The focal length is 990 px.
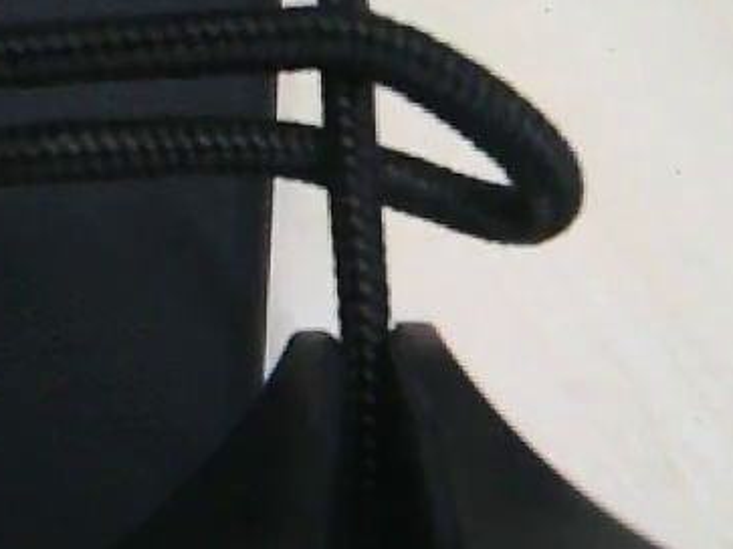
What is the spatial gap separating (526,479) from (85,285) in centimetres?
9.8

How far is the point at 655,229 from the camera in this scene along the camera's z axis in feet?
0.942

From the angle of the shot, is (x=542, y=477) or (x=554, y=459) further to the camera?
(x=554, y=459)

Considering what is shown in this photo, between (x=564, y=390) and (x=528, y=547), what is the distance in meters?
0.197

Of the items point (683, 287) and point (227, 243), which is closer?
point (227, 243)

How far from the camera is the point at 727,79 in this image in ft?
1.005

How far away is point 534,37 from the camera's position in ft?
0.936

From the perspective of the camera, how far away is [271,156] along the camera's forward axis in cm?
12.5

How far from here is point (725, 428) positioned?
0.283m

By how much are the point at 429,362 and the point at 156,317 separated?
6.9 cm

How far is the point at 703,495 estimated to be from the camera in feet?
0.910

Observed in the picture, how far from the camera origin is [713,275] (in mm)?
291

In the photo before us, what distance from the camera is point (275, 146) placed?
0.125 meters

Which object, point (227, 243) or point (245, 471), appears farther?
point (227, 243)

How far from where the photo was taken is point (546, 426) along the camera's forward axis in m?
0.265

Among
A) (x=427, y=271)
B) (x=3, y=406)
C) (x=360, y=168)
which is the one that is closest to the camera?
(x=360, y=168)

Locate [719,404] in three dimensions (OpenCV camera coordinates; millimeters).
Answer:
(97, 35, 284)

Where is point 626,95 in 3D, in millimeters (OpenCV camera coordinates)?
(76, -53, 292)

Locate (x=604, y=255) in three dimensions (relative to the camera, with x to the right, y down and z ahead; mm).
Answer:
(66, -6, 280)

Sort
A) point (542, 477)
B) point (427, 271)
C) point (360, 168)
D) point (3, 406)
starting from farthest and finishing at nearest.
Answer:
point (427, 271)
point (3, 406)
point (360, 168)
point (542, 477)

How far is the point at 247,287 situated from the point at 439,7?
0.437ft

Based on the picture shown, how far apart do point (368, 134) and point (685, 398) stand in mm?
188

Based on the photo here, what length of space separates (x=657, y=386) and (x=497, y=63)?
9.8 cm
